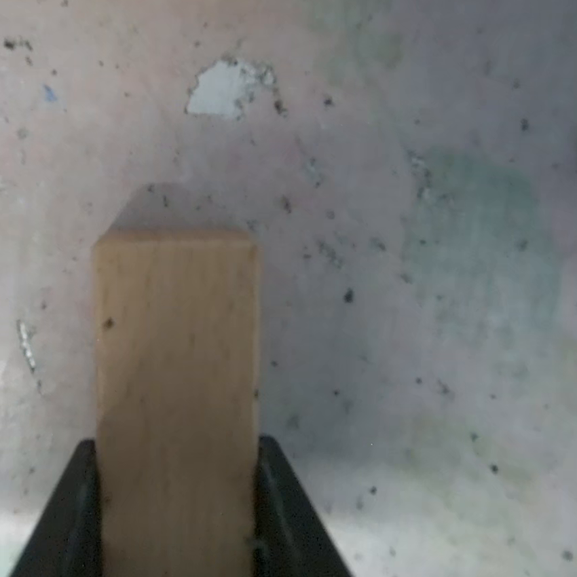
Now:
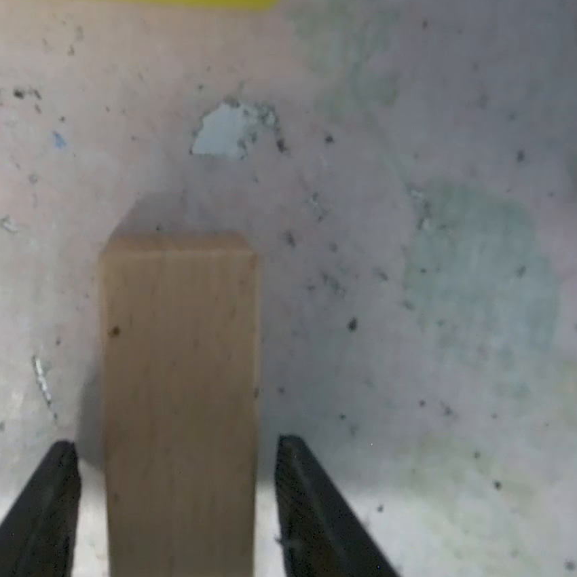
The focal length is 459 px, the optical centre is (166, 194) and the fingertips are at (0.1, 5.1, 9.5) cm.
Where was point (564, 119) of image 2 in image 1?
[570, 88]
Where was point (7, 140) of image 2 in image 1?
out of view
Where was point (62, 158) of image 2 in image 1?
[53, 113]
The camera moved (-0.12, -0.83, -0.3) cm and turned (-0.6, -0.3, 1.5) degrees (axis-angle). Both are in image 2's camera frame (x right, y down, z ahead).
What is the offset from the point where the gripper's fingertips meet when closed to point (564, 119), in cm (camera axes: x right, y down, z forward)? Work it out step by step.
Match in image 1: (570, 88)
Lens distortion: small
Corrected for the turn = (570, 88) rotated by (0.6, 0.3, -1.5) degrees = (572, 72)
Shift in y = 72 - 119 = -47 px
Pixels from centre = 72 - 194 = -122 px
Depth = (focal length * move down - pixels from centre * move ahead) / shift = (459 * (-0.83) - (-122) * (-0.3)) / (-47) = (-380.97 - 36.6) / (-47) = -417.57 / (-47) = 8.9 cm
Right of the camera = (x - centre x) * depth / focal length = (564 - 166) * 8.9 / 459 = 7.7 cm
Down from the camera = (y - centre y) * depth / focal length = (119 - 194) * 8.9 / 459 = -1.5 cm
Offset = (right, down, depth) - fingertips = (7.7, -1.5, 8.9) - (0.1, 5.1, 9.5) = (7.6, -6.6, -0.6) cm
Between the fingers? no
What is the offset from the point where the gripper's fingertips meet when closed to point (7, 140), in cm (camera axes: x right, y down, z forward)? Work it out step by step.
Match in image 1: out of view, so can't triangulate
Depth: about 9.2 cm
Right of the camera = (x - centre x) * depth / focal length = (7 - 166) * 9.2 / 459 = -3.2 cm
Down from the camera = (y - centre y) * depth / focal length = (140 - 194) * 9.2 / 459 = -1.1 cm
Offset = (right, down, depth) - fingertips = (-3.2, -1.1, 9.2) - (0.1, 5.1, 9.5) = (-3.3, -6.2, -0.3) cm
Between the fingers? no
